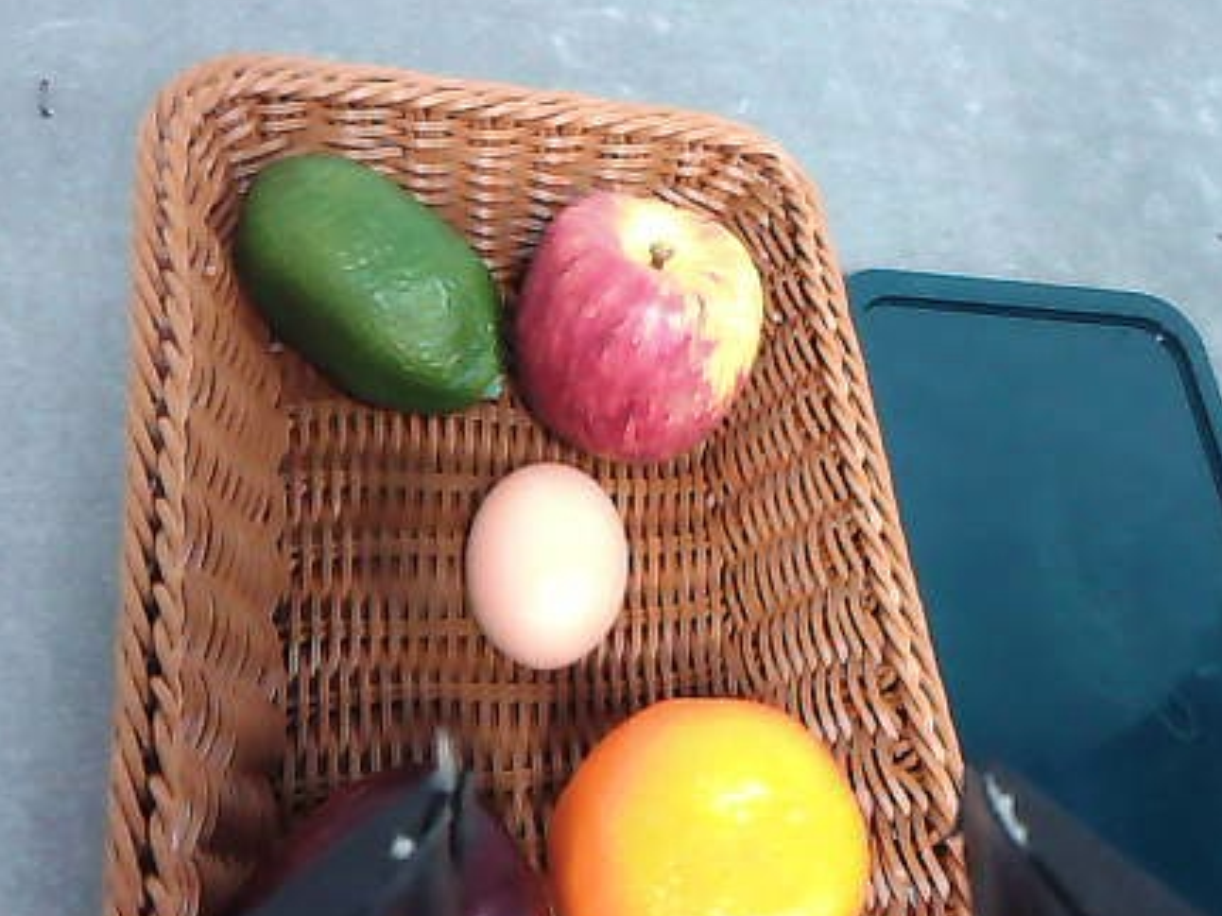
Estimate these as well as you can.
Q1. Which of the red apple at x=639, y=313 or the egg at x=542, y=548 leaves more empty space between itself and the bottom of the image?
A1. the red apple

Q2. If a horizontal line swept up the image from its bottom edge, which would it touch first, the orange at x=707, y=838 or the red apple?
A2. the orange

